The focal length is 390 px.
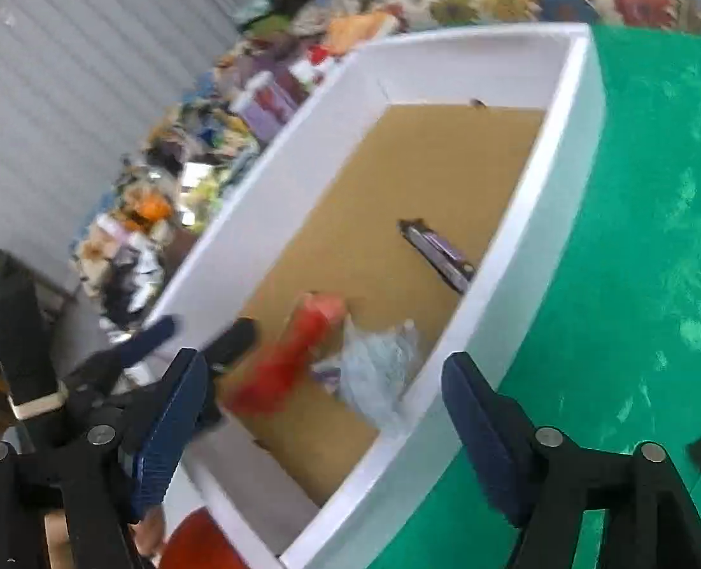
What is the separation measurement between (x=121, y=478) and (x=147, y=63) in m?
2.674

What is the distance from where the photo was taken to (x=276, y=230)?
462 mm

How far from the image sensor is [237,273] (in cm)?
44.7

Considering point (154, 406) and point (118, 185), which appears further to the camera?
point (118, 185)

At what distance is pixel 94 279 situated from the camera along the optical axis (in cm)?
106.2

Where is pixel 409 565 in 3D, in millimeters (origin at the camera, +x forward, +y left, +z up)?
(226, -45, -200)

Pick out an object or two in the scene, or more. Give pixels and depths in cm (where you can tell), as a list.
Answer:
- crinkled clear plastic bag [379,363]
- red packet [300,347]: 35.2 cm

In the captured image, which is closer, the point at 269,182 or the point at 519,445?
the point at 519,445

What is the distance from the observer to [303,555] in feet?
0.551

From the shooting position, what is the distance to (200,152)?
0.877m

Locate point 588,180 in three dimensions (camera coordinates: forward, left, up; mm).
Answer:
(294, -212, 86)

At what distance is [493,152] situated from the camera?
37.4 centimetres

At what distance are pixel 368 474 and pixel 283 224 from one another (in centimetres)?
34.3

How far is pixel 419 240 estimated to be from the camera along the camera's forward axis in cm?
36.0

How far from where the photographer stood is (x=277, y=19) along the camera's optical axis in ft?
4.093

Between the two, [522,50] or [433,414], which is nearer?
[433,414]

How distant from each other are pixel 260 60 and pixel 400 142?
1.902 feet

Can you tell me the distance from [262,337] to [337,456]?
17.1 centimetres
